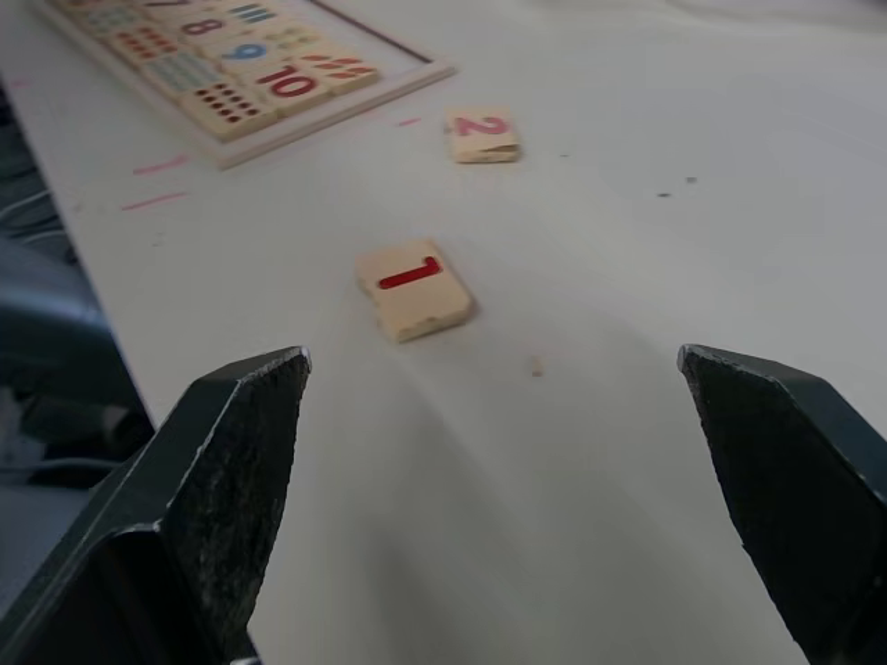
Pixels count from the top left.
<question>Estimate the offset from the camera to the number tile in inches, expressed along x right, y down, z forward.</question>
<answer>(-0.2, -0.3, 6.4)</answer>
